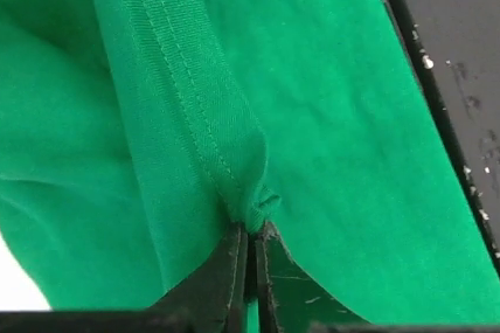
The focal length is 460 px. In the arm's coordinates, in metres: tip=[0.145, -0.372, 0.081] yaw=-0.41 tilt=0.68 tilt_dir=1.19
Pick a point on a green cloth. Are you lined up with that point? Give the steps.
Green cloth: at (167, 94)
Where the gripper would land if lowered straight down: (258, 191)
Gap right in the image ≈ -0.028 m
Gap up in the image ≈ 0.045 m
Image right, in the arm's axes = (cos(yaw), sin(yaw)) = (cos(-0.41), sin(-0.41)) = (0.917, -0.399)
Image up, in the arm's axes = (-sin(yaw), cos(yaw)) = (0.399, 0.917)
Move = gap right * image right + gap up * image up = -0.028 * (0.917, -0.399) + 0.045 * (0.399, 0.917) = (-0.008, 0.052) m
New position = tip + move = (0.145, -0.372) + (-0.008, 0.052) = (0.137, -0.320) m
Length of the move = sqrt((-0.008)^2 + 0.052^2) = 0.053 m
Lined up (within 0.02 m)? 0.053 >= 0.02, so no
